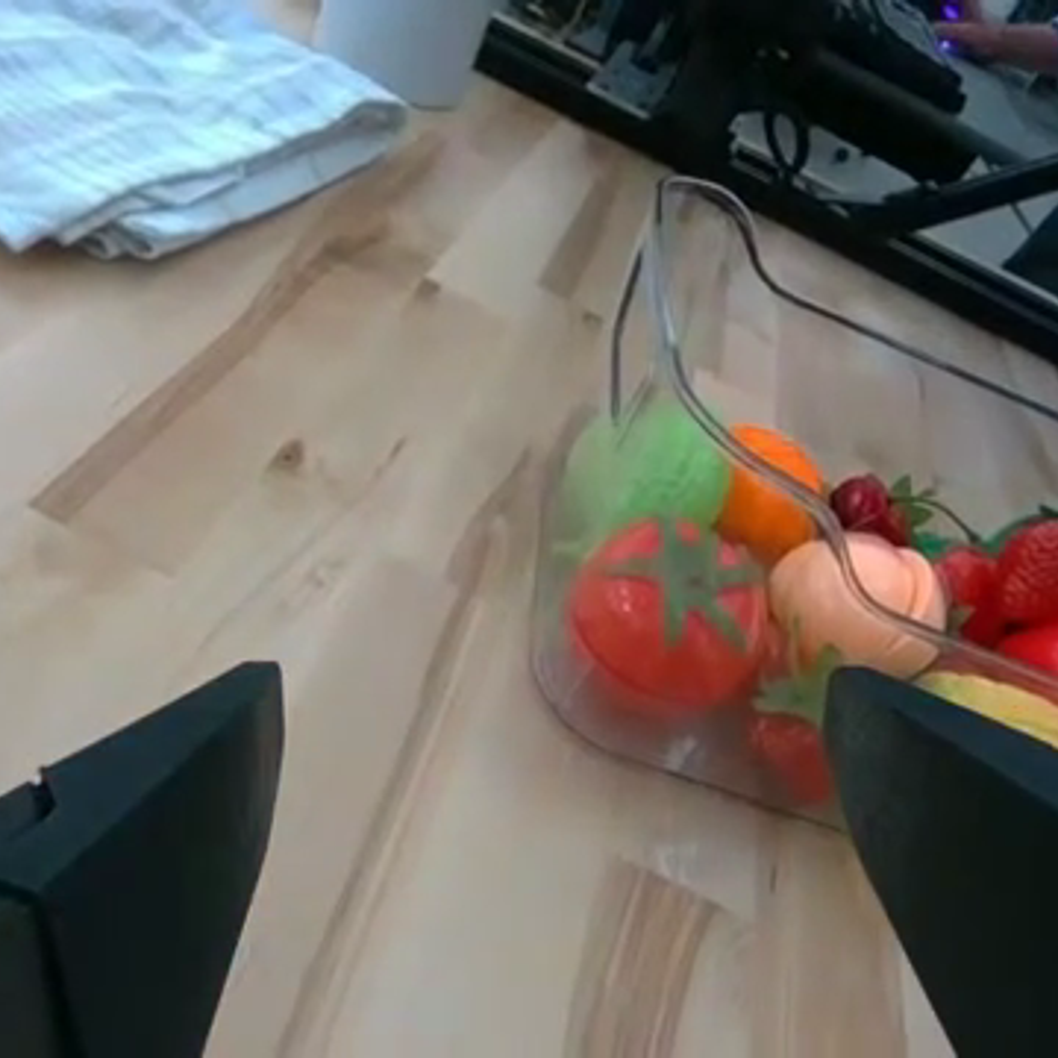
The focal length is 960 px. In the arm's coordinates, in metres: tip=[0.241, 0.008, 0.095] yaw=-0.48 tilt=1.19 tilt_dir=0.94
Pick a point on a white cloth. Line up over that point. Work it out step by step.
White cloth: pixel (116, 121)
Going straight down, the gripper lands at: (335, 1019)
Offset right in the image ≈ -0.119 m
Offset up in the image ≈ 0.287 m
Image right, in the arm's axes = (cos(yaw), sin(yaw)) = (cos(-0.48), sin(-0.48)) = (0.887, -0.462)
Image up, in the arm's axes = (-sin(yaw), cos(yaw)) = (0.462, 0.887)
Move = offset right × image right + offset up × image up = -0.119 × (0.887, -0.462) + 0.287 × (0.462, 0.887) = (0.027, 0.310) m
New position = tip + move = (0.241, 0.008) + (0.027, 0.310) = (0.268, 0.318) m
Length of the move = √(0.027² + 0.310²) = 0.311 m
Lined up already (within 0.02 m)? 0.311 ≥ 0.02, so no
